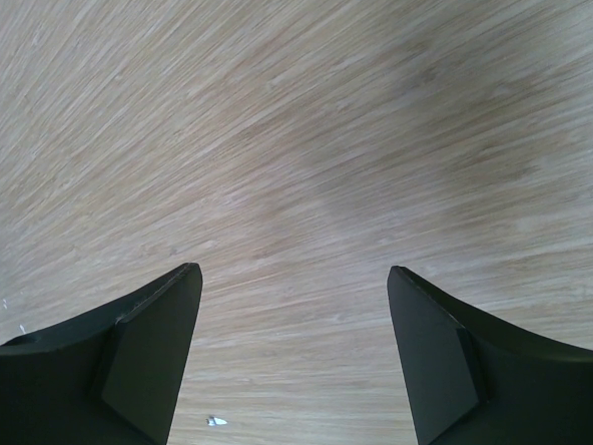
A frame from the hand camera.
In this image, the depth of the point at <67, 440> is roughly 7 centimeters.
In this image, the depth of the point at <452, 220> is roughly 18 centimeters.
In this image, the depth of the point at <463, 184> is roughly 17 centimeters.
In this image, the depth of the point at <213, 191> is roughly 25 centimeters.
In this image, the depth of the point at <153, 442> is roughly 10 centimeters.
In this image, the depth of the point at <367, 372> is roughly 23 centimeters.
